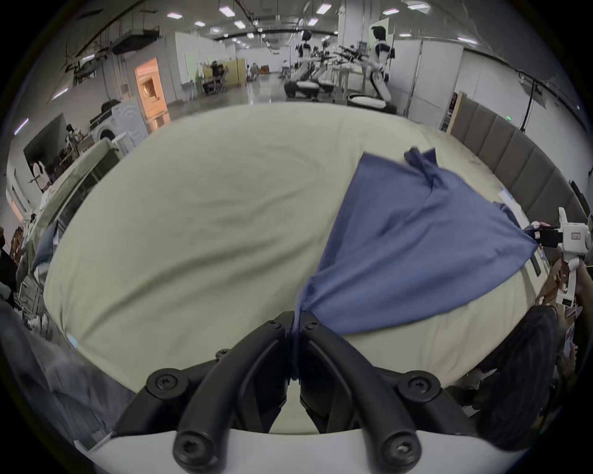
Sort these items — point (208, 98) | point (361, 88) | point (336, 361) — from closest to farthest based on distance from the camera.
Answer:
point (336, 361), point (361, 88), point (208, 98)

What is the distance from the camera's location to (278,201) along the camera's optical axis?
272 millimetres

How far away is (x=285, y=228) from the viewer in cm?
23.7

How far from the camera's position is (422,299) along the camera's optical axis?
16.4cm

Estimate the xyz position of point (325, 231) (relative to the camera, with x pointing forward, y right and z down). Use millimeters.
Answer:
(235, 39, -9)

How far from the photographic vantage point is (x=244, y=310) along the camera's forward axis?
0.554 feet

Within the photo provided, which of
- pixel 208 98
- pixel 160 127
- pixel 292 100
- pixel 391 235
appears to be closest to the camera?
pixel 391 235

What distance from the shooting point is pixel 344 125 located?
20.91 inches

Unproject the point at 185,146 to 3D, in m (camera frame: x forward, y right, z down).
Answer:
(0.441, -0.357, -0.293)

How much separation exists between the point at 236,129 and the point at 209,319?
0.577 meters

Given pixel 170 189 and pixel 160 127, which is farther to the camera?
pixel 160 127

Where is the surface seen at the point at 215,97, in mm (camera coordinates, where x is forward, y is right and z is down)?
(4008, -2586, -4487)

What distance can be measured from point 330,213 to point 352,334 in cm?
16.9

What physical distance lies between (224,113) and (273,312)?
92.3 cm

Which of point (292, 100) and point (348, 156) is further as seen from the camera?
point (292, 100)

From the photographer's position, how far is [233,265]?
0.657ft

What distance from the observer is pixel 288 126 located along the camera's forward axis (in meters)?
0.498

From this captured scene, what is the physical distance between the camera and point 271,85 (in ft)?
15.115

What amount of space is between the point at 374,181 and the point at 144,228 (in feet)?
1.420

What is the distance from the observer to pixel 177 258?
0.664ft

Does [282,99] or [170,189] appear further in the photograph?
[282,99]

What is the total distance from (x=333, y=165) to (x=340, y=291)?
0.274m

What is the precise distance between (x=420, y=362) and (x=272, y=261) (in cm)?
21.4
